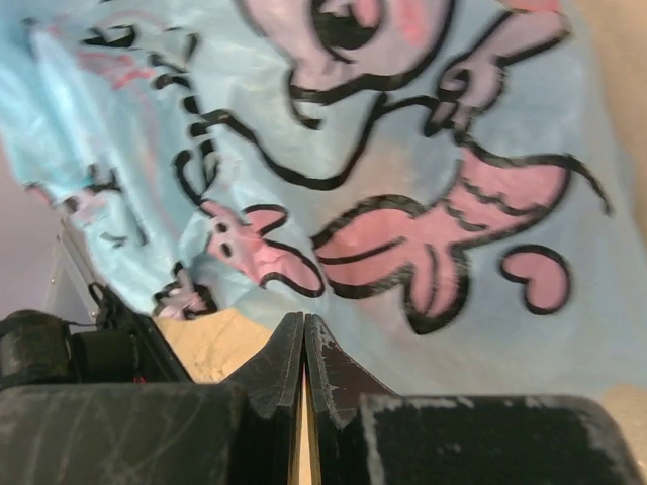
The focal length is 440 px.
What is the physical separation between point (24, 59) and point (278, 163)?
0.102 m

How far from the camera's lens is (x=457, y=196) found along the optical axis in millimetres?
141

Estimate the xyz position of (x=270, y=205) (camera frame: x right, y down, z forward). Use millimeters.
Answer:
(-18, -12, 148)

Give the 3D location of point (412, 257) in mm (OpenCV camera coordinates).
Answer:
(29, 5, 145)

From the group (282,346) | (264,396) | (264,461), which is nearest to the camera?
(264,461)

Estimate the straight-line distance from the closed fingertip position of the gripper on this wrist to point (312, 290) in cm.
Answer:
1.2

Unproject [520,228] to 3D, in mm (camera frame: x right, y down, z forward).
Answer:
(62, -4, 141)

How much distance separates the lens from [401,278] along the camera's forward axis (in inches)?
5.73

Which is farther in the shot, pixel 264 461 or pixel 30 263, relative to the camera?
pixel 30 263

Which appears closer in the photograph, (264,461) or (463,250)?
(264,461)

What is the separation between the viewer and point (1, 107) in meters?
0.158

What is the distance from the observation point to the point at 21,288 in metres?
0.667

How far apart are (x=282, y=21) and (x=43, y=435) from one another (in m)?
0.142

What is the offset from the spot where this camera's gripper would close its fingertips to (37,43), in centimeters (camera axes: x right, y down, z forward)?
(-9.7, -10.0, 0.7)

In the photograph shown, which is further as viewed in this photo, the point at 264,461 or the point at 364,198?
the point at 364,198

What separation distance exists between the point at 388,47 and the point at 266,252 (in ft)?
0.250

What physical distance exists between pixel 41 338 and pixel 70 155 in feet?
0.988

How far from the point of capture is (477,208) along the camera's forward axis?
0.141 meters

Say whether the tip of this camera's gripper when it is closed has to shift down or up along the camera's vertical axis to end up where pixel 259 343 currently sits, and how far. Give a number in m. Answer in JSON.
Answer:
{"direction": "down", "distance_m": 0.055}

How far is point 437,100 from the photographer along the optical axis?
139 millimetres

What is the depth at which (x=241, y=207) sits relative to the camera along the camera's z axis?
0.492 ft

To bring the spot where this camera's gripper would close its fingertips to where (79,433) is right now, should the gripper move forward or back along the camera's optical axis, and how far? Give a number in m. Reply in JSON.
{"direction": "back", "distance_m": 0.117}

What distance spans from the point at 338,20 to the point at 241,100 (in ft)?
0.132

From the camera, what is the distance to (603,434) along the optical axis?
0.032 m

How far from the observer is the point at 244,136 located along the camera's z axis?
14.8 cm

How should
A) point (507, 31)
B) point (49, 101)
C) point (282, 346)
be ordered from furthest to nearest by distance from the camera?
point (49, 101) → point (507, 31) → point (282, 346)

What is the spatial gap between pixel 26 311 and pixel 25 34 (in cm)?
33.6
